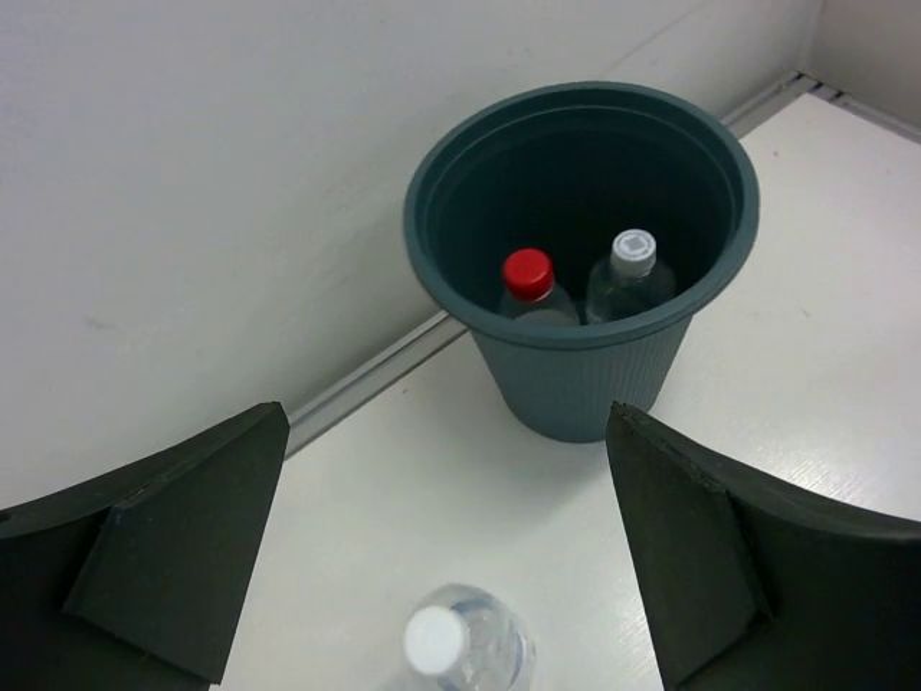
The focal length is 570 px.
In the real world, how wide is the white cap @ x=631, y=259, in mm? 30 mm
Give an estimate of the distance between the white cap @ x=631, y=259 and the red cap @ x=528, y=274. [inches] 3 in
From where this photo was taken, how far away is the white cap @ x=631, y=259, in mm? 392 mm
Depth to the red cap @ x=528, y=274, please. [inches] 14 in
